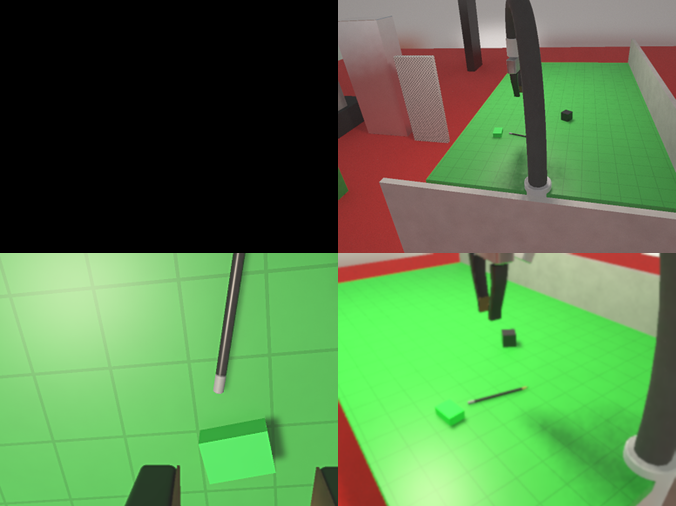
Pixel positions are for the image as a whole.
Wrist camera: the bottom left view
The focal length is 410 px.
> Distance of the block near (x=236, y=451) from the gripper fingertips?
8.0 inches
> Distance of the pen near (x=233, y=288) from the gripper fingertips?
7.5 inches
